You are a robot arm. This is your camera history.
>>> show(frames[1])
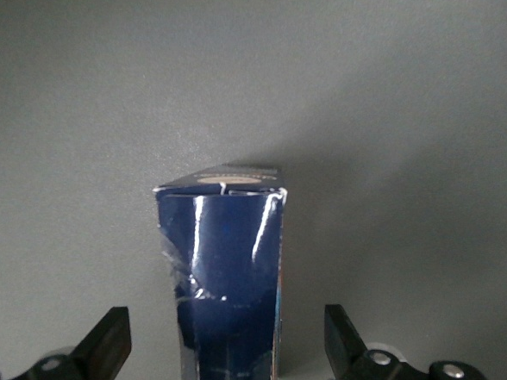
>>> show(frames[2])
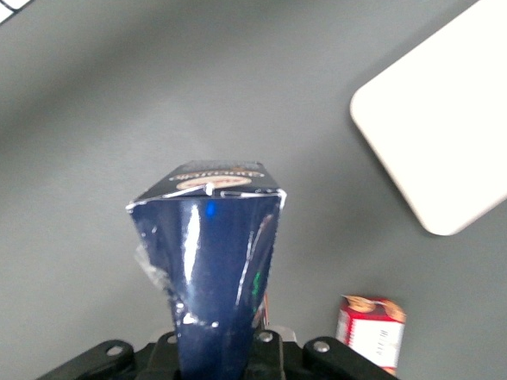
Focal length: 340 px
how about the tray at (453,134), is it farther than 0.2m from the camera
Yes.
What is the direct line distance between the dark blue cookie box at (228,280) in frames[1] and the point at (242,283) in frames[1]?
Measured in 3D, the distance from the dark blue cookie box at (228,280) in frames[1] to the point at (242,283) in frames[1] is 0.005m.
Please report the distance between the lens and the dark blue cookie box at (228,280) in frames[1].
Measured from the camera, the dark blue cookie box at (228,280) in frames[1] is 0.113m away.
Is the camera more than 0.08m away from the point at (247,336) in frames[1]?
Yes.
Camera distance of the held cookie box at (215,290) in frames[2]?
In camera coordinates, the held cookie box at (215,290) in frames[2] has a depth of 0.083m.
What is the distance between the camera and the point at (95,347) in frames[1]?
The range from the camera to the point at (95,347) in frames[1] is 0.115m.
